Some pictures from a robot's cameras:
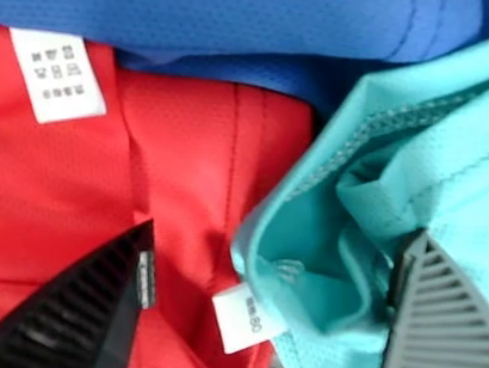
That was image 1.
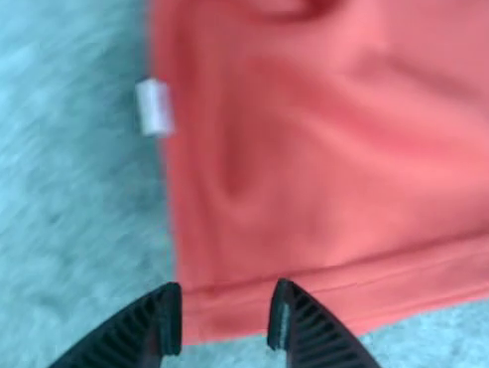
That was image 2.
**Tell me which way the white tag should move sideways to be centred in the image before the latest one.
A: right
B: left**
A

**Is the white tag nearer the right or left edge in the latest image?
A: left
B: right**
A

